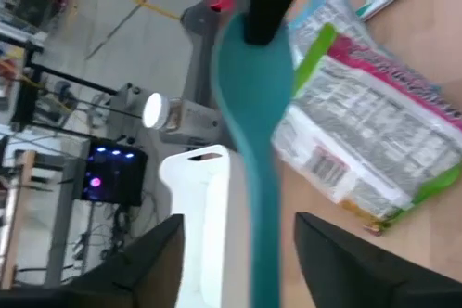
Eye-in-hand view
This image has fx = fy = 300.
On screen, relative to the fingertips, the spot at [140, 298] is lower.
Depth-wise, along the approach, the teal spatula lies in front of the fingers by 0.2 inches.
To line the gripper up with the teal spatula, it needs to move 0.2 inches right.
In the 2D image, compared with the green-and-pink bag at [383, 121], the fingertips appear lower.
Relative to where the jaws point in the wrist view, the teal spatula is 1.2 inches up.
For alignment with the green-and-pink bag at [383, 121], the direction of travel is right.
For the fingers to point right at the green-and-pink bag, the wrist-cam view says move up.
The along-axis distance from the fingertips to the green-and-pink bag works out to 4.6 inches.
